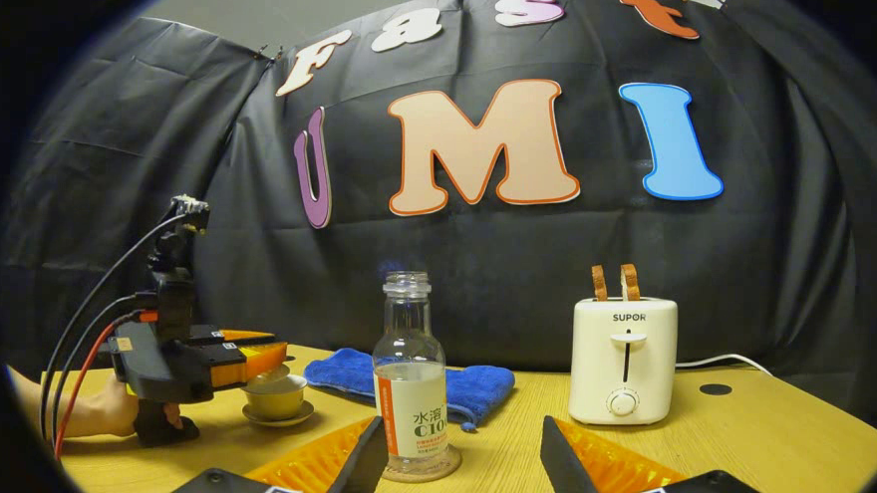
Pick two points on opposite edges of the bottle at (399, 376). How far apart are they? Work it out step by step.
Physical span ≈ 6.3 cm
Endpoints: (373, 379), (445, 372)
Span in pixels = sqrt((445 - 373)^2 + (379 - 372)^2) = 72 px
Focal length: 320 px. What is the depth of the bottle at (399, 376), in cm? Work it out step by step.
Depth = focal length * physical span / span in pixels = 320 * 6.3 / 72 = 28.0 cm
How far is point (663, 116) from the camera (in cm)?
47.0
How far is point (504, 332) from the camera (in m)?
0.624
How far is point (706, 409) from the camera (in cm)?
33.3
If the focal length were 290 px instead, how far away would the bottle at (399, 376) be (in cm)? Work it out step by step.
Depth = focal length * physical span / span in pixels = 290 * 6.3 / 72 = 25.4 cm
